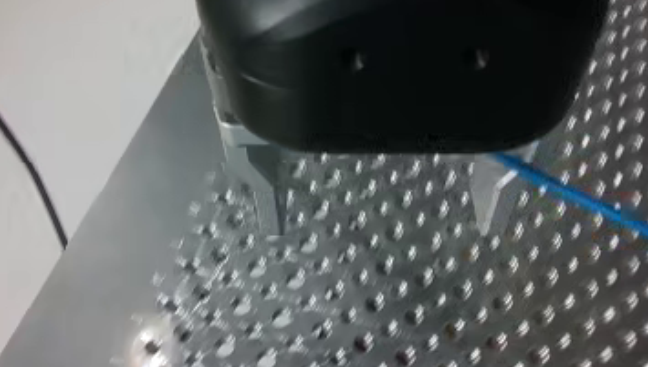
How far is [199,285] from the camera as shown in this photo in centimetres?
26.8

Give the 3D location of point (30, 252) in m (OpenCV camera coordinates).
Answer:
(-0.162, 0.038, 0.311)

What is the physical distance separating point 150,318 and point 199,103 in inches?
4.96

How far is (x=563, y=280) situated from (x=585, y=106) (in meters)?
0.115

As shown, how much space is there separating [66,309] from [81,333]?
0.014 meters

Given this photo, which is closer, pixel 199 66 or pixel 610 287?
pixel 610 287

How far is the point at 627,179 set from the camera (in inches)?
12.06

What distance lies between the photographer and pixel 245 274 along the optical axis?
27.2cm

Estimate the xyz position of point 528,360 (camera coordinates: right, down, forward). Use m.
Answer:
(0.095, 0.083, 0.255)

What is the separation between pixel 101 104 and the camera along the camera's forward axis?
0.357 m

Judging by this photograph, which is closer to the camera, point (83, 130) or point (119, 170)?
point (119, 170)

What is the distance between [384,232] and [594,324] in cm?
11.1

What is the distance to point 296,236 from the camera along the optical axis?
28.3 centimetres

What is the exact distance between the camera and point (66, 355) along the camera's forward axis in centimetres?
25.0

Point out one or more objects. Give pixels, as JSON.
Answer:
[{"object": "cable", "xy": [612, 216]}]

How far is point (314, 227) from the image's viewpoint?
286mm

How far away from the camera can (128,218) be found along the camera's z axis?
0.936 ft

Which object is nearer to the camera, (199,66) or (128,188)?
(128,188)
